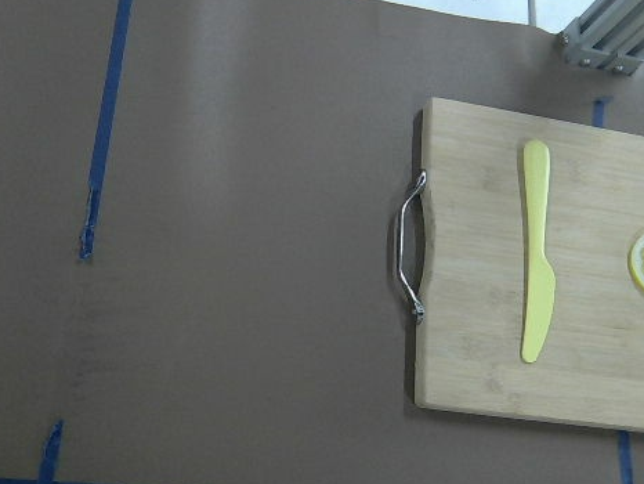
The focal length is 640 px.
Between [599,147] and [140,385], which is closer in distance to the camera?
[140,385]

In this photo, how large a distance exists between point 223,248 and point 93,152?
0.375ft

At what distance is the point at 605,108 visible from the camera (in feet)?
1.881

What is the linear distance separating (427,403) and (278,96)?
10.04 inches

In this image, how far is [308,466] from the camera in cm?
42.2

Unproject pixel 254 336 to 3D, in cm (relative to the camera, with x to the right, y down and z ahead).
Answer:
(-4.6, 6.6, 44.1)

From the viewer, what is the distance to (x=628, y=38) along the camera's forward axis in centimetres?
55.3

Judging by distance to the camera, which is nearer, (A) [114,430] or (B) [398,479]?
(A) [114,430]

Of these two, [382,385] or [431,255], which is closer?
[382,385]

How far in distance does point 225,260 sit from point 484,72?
0.906ft

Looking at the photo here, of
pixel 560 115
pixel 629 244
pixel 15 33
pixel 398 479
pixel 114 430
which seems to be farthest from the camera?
pixel 560 115

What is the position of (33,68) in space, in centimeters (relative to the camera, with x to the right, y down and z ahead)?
(-20.8, -12.5, 46.2)

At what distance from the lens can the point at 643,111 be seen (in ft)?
1.909

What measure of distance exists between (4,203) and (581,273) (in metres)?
0.423

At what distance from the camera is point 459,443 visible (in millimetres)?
453

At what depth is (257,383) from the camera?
0.431 meters

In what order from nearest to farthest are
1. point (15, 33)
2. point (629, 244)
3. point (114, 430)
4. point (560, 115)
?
point (114, 430), point (15, 33), point (629, 244), point (560, 115)

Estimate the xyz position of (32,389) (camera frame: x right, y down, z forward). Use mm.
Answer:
(-183, 93, 396)

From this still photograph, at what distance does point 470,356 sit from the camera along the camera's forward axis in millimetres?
461

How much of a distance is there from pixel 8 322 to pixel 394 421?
0.266 metres

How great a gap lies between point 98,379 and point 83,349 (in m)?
0.022

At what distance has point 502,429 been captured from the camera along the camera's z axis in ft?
1.519

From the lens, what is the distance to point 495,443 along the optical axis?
0.459 metres
